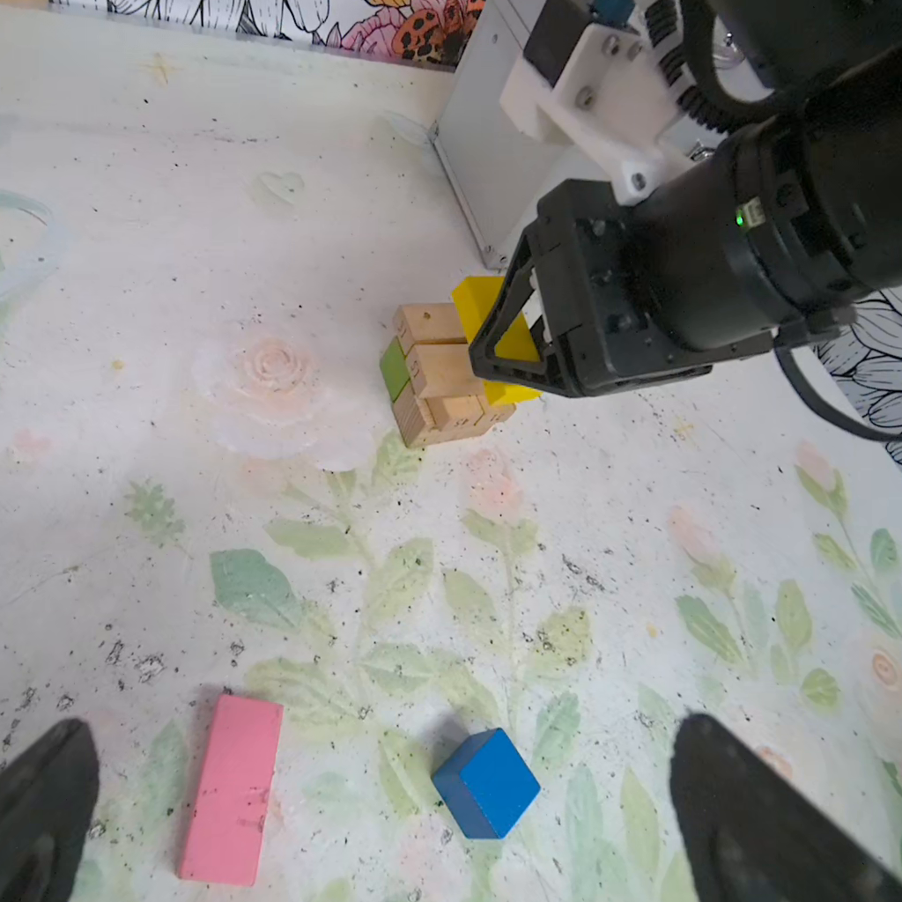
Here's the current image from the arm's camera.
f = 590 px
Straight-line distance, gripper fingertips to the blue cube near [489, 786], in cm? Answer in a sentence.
The distance from the fingertips to the blue cube near [489, 786] is 19.7 cm.
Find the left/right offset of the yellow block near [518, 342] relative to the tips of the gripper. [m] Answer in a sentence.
With respect to the gripper tips, the lateral displacement of the yellow block near [518, 342] is 0.066 m right.
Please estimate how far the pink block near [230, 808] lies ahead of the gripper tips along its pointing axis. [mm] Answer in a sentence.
The gripper's remaining advance to be level with the pink block near [230, 808] is 84 mm.
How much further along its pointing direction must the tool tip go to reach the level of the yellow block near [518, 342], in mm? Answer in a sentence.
The forward distance from the fingertips along the gripper's pointing direction to the yellow block near [518, 342] is 210 mm.
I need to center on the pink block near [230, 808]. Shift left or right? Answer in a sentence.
Relative to the end effector, the pink block near [230, 808] falls on the left.
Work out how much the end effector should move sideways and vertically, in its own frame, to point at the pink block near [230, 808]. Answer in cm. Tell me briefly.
You'd move 6.1 cm left and 14.7 cm down.
